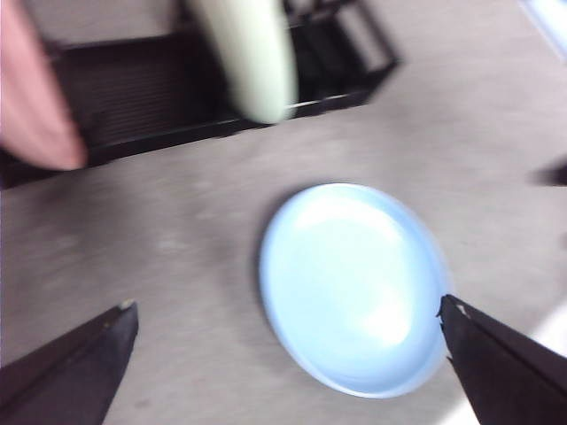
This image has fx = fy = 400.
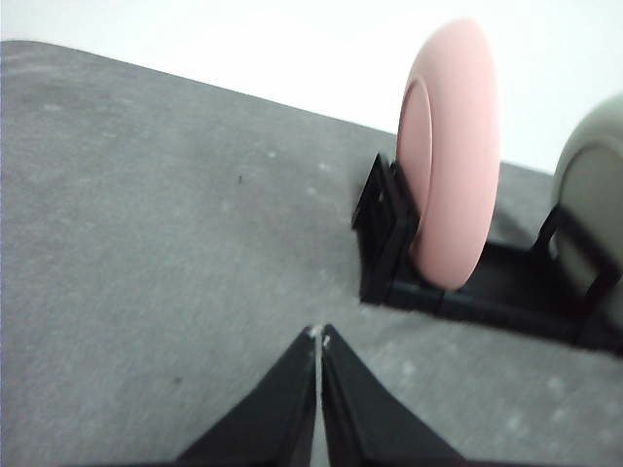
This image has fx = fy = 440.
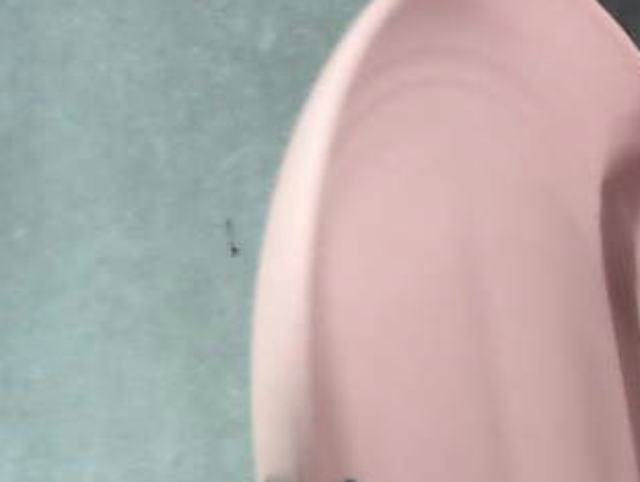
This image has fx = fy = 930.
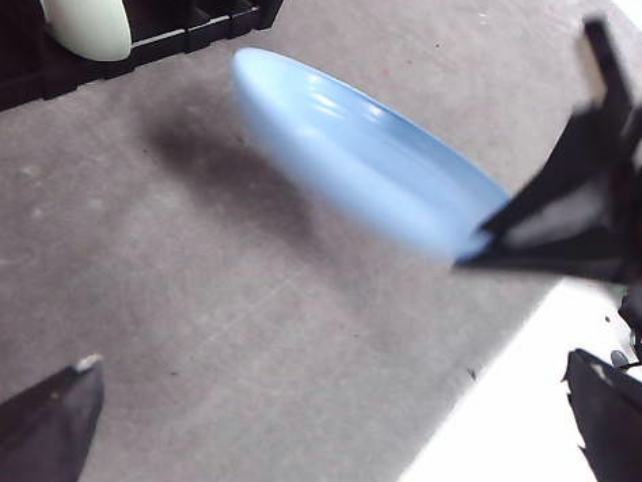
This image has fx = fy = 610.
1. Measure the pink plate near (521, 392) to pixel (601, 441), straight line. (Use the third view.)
4 cm
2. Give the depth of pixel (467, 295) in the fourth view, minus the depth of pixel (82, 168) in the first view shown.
15 cm
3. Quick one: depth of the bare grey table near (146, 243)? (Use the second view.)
33 cm
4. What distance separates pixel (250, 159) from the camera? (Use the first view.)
42 cm
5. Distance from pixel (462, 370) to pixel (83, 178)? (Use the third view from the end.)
34 cm
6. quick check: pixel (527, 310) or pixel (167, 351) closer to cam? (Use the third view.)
pixel (527, 310)
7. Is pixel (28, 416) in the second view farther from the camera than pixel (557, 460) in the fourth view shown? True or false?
false
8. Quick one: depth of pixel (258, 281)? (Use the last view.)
42 cm
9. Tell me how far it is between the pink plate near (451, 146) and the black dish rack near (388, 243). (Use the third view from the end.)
9 cm
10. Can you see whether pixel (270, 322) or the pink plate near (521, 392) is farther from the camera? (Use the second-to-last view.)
the pink plate near (521, 392)
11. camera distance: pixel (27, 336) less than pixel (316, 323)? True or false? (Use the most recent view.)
true
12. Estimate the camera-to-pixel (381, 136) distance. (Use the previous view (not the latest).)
20 cm
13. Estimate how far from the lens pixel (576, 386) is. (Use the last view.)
12 cm
